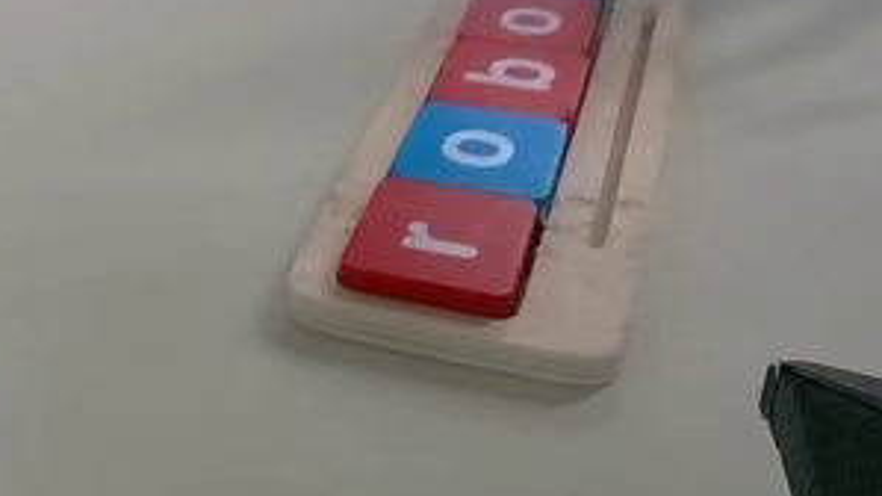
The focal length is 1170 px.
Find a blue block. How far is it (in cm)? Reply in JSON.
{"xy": [508, 155], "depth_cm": 25.7}
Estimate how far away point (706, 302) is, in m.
0.24
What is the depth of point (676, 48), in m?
0.32
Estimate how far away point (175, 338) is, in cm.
23.9
